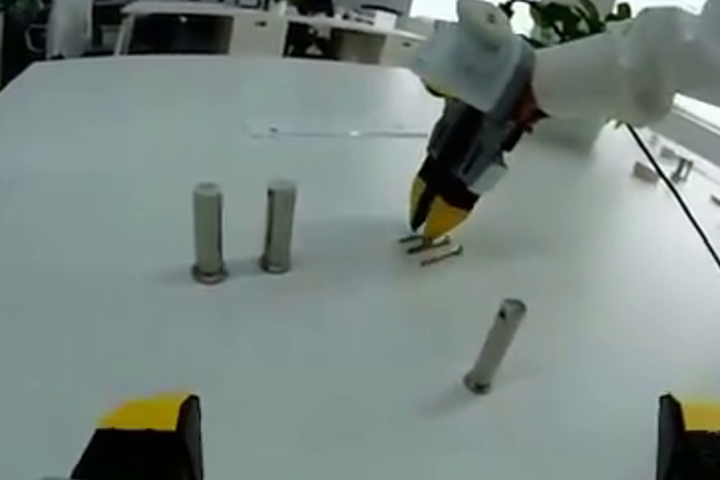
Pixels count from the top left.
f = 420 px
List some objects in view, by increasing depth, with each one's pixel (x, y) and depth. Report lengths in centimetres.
- metal cylindrical pin: [510, 315], 21.2 cm
- metal cylindrical pin: [209, 267], 25.5 cm
- metal cylindrical pin: [275, 257], 28.3 cm
- white desk: [245, 30], 256.1 cm

